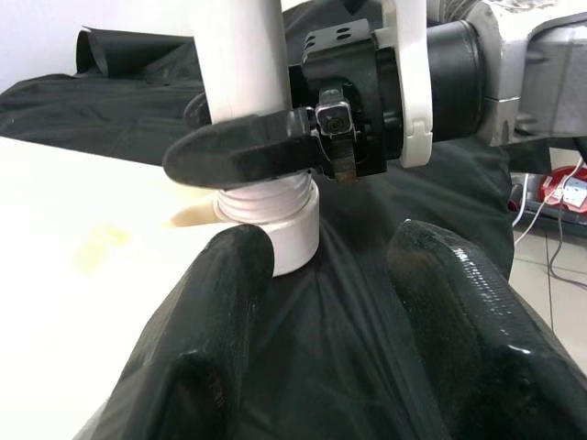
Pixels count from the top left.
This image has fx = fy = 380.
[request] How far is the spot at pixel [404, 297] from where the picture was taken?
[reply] 9.2 cm
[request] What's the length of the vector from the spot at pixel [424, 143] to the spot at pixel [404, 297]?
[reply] 6.5 cm
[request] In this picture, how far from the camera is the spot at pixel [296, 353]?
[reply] 14.6 cm
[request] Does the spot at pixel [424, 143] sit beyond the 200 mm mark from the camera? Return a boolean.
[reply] false
